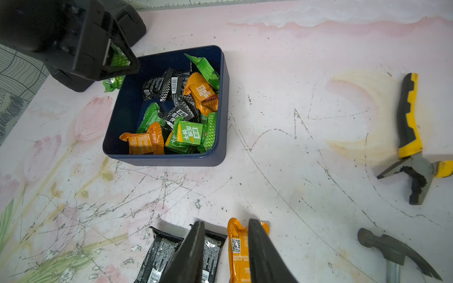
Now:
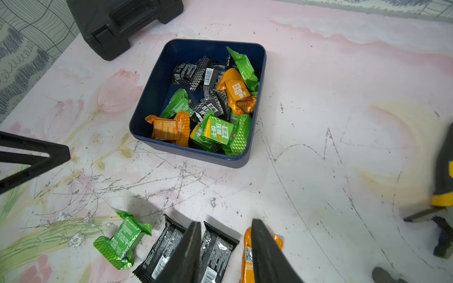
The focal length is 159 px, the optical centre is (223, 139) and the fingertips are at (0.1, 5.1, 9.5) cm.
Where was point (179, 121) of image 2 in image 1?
[153, 133]
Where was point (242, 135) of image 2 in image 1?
[212, 132]
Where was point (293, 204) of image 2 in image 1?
[274, 188]
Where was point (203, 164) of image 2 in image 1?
[183, 170]
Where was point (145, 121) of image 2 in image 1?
[120, 140]
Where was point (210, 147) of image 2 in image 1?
[185, 150]
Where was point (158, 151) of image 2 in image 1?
[138, 167]
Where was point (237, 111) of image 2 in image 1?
[205, 110]
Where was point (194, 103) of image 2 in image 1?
[164, 113]
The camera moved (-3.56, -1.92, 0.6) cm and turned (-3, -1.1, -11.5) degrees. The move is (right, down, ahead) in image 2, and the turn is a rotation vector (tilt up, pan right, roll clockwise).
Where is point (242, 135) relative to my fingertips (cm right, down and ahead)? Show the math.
In image 1: (212, 132)
Lens distortion: small
Without the rotation = (212, 132) rotated by (3, 1.1, 11.5) degrees = (217, 122)
Shift in x = 217 − 242 = -25 px
Pixels from centre = 217 − 223 = -6 px
Depth = (focal length × move right − pixels from centre × move ahead) / shift = (159 × (-3.56) − (-6) × 0.6) / (-25) = (-566.04 − (-3.6)) / (-25) = -562.44 / (-25) = 22.5 cm
Right of the camera ≈ 2.6 cm
Down from the camera ≈ -0.4 cm
Offset = (right, down, depth) − fingertips = (2.6, -0.4, 22.5) − (0.1, 5.1, 9.5) = (2.5, -5.5, 13.0) cm
Would closing now pinch that exact spot? no
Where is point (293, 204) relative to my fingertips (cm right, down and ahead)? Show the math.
In image 1: (274, 188)
Lens distortion: small
Without the rotation = (274, 188) rotated by (3, 1.1, 11.5) degrees = (267, 189)
Shift in x = 267 − 293 = -26 px
Pixels from centre = 267 − 223 = 44 px
Depth = (focal length × move right − pixels from centre × move ahead) / shift = (159 × (-3.56) − 44 × 0.6) / (-26) = (-566.04 − 26.4) / (-26) = -592.44 / (-26) = 22.8 cm
Right of the camera ≈ 10.0 cm
Down from the camera ≈ 8.8 cm
Offset = (right, down, depth) − fingertips = (10.0, 8.8, 22.8) − (0.1, 5.1, 9.5) = (9.9, 3.7, 13.3) cm
Would closing now pinch that exact spot? no
